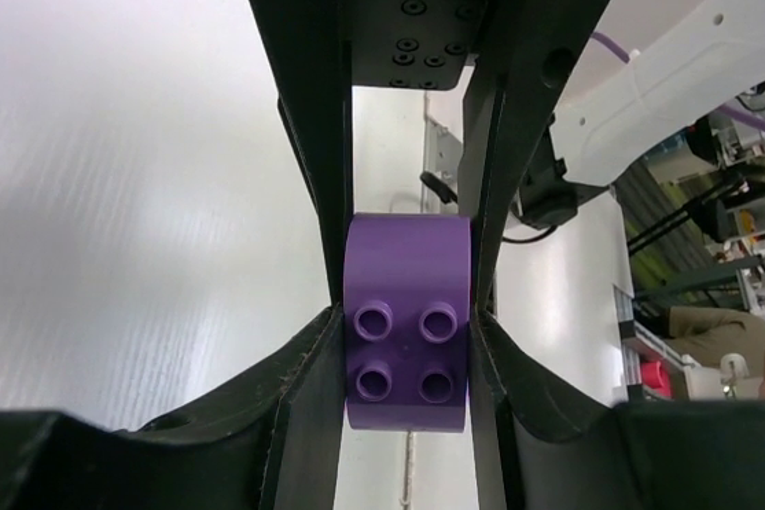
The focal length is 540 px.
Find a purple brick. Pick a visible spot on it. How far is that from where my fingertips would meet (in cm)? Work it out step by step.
Where the fingertips would meet: at (406, 320), depth ≈ 14.9 cm
Purple brick: at (408, 263), depth ≈ 13.8 cm
Ahead = object depth - fingertip depth = 13.8 - 14.9 = -1.1 cm
Right of the fingertips ≈ 0.1 cm
Down from the fingertips ≈ -1.6 cm
Total distance = √(ahead² + right² + down²) = √((-1.1)² + 0.1² + (-1.6)²) = 1.9 cm
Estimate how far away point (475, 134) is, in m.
0.161
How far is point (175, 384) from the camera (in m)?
0.300
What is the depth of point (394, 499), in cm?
40.7
